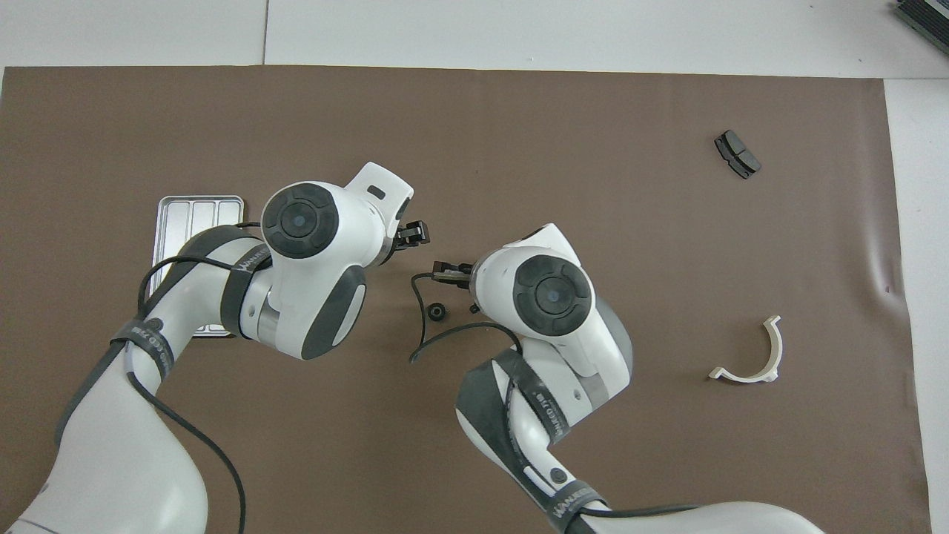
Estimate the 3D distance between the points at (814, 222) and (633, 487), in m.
0.56
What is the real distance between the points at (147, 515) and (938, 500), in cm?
111.4
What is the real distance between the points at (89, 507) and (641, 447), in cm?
75.1
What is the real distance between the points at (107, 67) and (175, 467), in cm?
88.3
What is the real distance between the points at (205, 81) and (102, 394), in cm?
71.7
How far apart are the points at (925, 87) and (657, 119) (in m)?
0.50
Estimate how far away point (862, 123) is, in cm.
92.4
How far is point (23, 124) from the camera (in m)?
0.92
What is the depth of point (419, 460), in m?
0.84
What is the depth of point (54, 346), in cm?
85.2
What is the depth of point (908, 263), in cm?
89.0
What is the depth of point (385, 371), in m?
0.86
